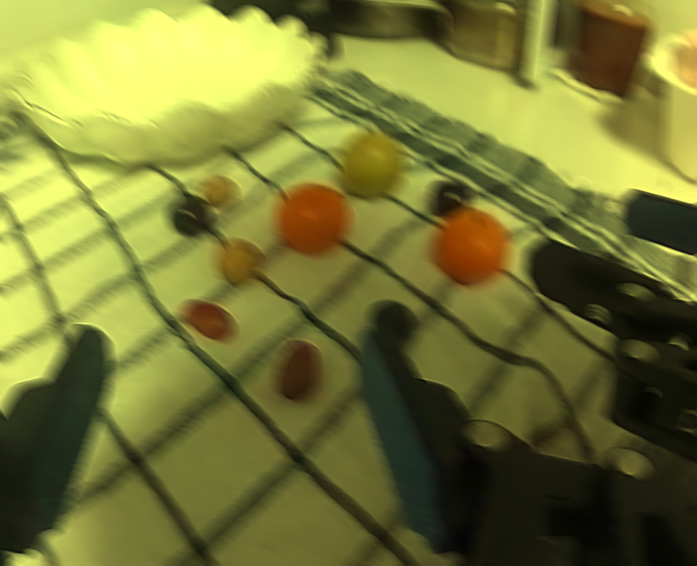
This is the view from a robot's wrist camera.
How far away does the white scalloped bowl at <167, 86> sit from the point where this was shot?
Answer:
Roughly 483 millimetres
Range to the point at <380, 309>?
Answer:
Roughly 279 millimetres
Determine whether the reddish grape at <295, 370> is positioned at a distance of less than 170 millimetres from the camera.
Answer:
Nope
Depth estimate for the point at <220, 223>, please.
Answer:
Roughly 339 millimetres
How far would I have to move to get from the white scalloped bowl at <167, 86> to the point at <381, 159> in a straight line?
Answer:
Roughly 274 millimetres
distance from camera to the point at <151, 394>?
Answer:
Roughly 239 millimetres
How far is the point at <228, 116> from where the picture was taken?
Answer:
Roughly 343 millimetres
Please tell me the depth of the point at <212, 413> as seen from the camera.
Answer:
Roughly 236 millimetres
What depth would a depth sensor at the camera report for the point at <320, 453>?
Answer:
Roughly 227 millimetres
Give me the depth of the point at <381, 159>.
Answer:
Roughly 349 millimetres
